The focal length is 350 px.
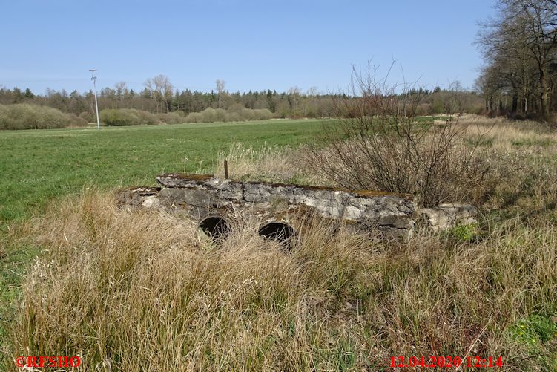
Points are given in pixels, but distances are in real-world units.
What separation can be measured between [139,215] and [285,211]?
7.06 feet

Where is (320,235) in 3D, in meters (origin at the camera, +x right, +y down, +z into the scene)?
(0.55, 0.64, 4.60)

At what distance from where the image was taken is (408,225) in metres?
4.77

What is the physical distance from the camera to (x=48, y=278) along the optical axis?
2.73 metres

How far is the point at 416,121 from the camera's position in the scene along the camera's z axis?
19.2 feet

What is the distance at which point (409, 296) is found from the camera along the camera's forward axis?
10.0 ft

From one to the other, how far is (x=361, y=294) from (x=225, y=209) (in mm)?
2823

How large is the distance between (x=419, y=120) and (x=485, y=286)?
3.24 m

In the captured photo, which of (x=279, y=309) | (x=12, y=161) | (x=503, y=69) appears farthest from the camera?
(x=503, y=69)

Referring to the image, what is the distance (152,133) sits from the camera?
40781 millimetres

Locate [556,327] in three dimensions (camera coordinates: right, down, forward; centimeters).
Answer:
(223, 113, 281)

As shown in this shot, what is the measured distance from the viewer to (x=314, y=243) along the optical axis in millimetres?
4445

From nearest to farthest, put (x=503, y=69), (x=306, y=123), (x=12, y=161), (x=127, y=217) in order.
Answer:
(x=127, y=217) → (x=12, y=161) → (x=503, y=69) → (x=306, y=123)

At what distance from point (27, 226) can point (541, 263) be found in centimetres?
749

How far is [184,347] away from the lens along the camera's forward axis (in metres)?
2.41

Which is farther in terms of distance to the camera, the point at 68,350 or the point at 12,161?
the point at 12,161

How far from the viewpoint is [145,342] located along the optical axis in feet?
7.64

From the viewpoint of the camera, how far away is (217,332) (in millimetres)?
2525

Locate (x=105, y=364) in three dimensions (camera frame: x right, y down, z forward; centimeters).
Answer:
(-108, 112, 220)

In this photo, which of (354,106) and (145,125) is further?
(145,125)

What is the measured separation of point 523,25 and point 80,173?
27.6m

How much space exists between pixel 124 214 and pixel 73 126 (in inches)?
2908

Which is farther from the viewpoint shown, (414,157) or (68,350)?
(414,157)
